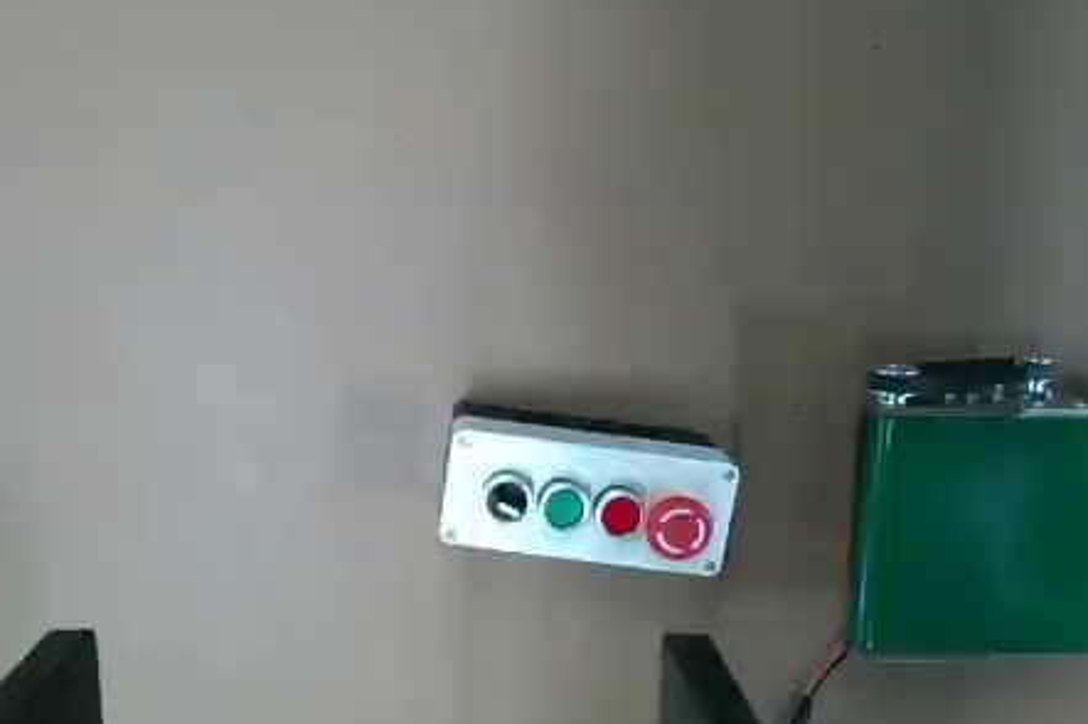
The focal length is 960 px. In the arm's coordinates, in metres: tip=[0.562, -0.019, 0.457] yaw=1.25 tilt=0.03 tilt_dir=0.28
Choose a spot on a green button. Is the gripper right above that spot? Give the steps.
Green button: at (562, 498)
Going straight down, the gripper lands at: (423, 307)
Offset right in the picture ≈ 0.082 m
Offset up in the picture ≈ -0.103 m
Picture right, in the arm's axes = (cos(yaw), sin(yaw)) = (cos(1.25), sin(1.25)) = (0.315, 0.949)
Picture up, in the arm's axes = (-sin(yaw), cos(yaw)) = (-0.949, 0.315)
Move = offset right · picture right + offset up · picture up = 0.082 · (0.315, 0.949) + (-0.103) · (-0.949, 0.315) = (0.124, 0.045) m
New position = tip + move = (0.562, -0.019) + (0.124, 0.045) = (0.686, 0.026) m
Distance to move = √(0.124² + 0.045²) = 0.132 m
Lined up (within 0.02 m)? 0.132 ≥ 0.02, so no
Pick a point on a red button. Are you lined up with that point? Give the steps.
Red button: at (683, 520)
Going straight down, the gripper lands at: (423, 307)
Offset right in the picture ≈ 0.150 m
Offset up in the picture ≈ -0.115 m
Picture right, in the arm's axes = (cos(yaw), sin(yaw)) = (cos(1.25), sin(1.25)) = (0.315, 0.949)
Picture up, in the arm's axes = (-sin(yaw), cos(yaw)) = (-0.949, 0.315)
Move = offset right · picture right + offset up · picture up = 0.150 · (0.315, 0.949) + (-0.115) · (-0.949, 0.315) = (0.156, 0.106) m
New position = tip + move = (0.562, -0.019) + (0.156, 0.106) = (0.718, 0.087) m
Distance to move = √(0.156² + 0.106²) = 0.189 m
Lined up (within 0.02 m)? 0.189 ≥ 0.02, so no
